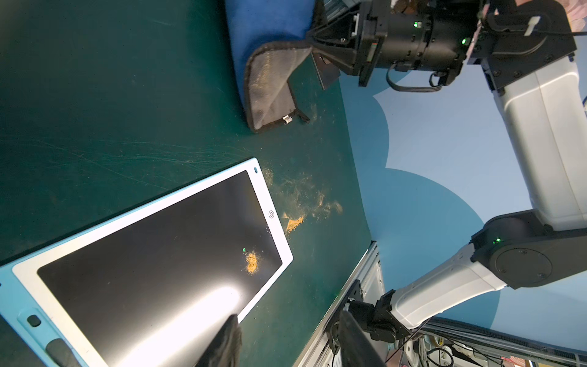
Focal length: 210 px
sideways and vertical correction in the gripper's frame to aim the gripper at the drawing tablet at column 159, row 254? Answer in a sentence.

Shift 139 mm to the left and 63 mm down.

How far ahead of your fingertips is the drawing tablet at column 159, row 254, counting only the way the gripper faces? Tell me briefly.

Looks like 107 mm.

